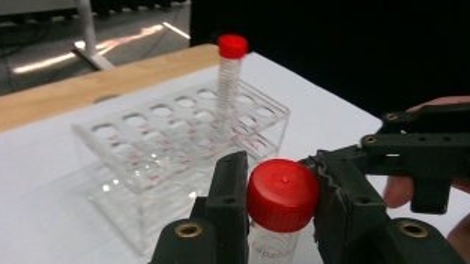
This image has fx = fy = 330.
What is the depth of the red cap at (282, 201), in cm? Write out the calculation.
Actual size ≈ 1.9 cm
Endpoints: (282, 159), (282, 231)
Apparent size = 231 − 159 = 72 px
Distance from the camera = focal length × actual size ÷ apparent size = 330 × 1.9 ÷ 72 = 8.7 cm
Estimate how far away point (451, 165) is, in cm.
15.1
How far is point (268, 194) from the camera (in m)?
0.082
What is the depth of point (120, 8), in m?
2.087
